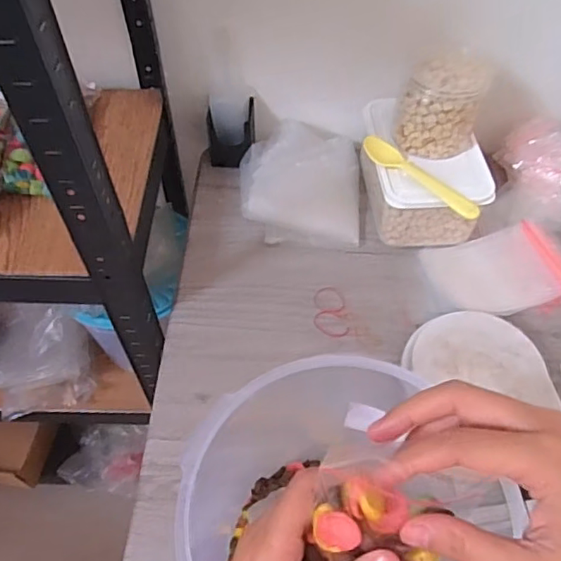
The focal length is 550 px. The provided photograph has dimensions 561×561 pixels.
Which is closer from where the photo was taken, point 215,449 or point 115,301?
point 215,449

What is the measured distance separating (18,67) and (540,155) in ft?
2.13

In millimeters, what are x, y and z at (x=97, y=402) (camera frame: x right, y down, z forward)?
(-288, 192, 865)

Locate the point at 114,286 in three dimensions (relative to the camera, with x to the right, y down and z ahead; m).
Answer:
(-0.171, 0.006, 0.568)

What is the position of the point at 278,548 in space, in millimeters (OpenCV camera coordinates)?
(-1, 117, 240)

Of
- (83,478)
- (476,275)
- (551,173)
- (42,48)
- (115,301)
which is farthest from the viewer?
(83,478)

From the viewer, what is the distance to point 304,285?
662mm

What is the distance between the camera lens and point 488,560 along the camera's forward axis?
215mm

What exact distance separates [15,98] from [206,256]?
339 millimetres

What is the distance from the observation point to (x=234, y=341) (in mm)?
611

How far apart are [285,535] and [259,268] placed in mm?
454

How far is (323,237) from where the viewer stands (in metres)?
0.69

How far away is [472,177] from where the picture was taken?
650 millimetres

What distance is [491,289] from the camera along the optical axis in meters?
0.64

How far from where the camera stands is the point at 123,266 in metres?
0.56

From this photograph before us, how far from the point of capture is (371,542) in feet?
0.79

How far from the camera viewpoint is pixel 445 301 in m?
0.64

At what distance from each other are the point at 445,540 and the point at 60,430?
112.0cm

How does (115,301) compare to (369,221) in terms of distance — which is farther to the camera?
(369,221)

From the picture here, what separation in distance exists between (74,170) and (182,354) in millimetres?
246

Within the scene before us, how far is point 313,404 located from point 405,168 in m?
0.29

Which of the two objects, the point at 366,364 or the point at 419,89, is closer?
the point at 366,364

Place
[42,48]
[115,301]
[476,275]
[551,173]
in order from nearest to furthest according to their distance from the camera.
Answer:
[42,48]
[115,301]
[476,275]
[551,173]
